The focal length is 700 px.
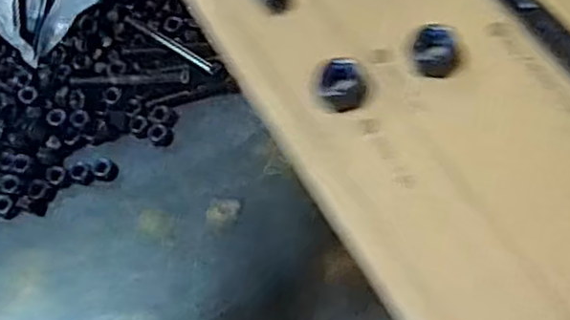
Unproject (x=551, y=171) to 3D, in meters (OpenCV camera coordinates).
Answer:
(0.079, 0.003, 0.205)

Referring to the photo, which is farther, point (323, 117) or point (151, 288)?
point (151, 288)

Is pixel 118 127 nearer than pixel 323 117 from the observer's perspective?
No

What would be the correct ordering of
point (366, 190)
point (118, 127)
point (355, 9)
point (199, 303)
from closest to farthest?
point (366, 190)
point (355, 9)
point (199, 303)
point (118, 127)

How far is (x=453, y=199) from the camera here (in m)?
0.210

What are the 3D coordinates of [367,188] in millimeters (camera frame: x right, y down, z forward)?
(26, 9, 217)

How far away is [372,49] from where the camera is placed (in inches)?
9.27

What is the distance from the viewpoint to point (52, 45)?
0.567 metres

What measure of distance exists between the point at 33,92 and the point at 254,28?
355 millimetres

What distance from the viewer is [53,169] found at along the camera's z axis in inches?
21.20

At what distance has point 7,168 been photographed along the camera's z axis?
536 mm

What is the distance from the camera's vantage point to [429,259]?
205 millimetres

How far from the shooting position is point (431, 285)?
20.2 cm

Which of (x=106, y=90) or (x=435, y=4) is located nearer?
(x=435, y=4)

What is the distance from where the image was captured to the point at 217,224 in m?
0.521

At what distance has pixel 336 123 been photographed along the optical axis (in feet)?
0.748

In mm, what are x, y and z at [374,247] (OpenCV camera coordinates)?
(27, 26, 210)

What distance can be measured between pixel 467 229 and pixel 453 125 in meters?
0.035

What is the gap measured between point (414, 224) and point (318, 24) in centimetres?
8.0

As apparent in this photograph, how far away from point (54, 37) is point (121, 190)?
0.137 m

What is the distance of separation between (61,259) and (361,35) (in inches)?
14.04

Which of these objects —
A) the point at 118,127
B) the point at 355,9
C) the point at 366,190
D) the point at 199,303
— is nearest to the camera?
the point at 366,190
